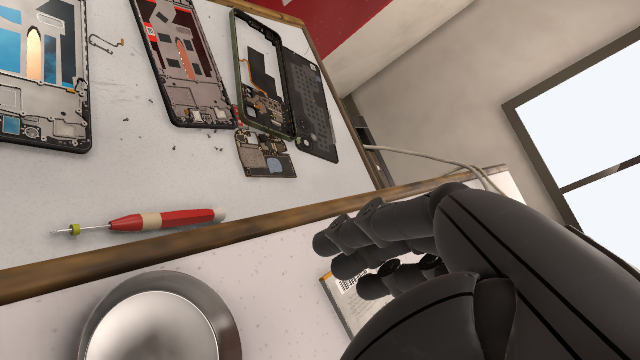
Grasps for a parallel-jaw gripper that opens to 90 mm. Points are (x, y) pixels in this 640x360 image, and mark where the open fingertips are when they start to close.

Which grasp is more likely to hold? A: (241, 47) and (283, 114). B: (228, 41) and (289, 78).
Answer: B

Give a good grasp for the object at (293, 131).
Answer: [[229, 64], [291, 95]]

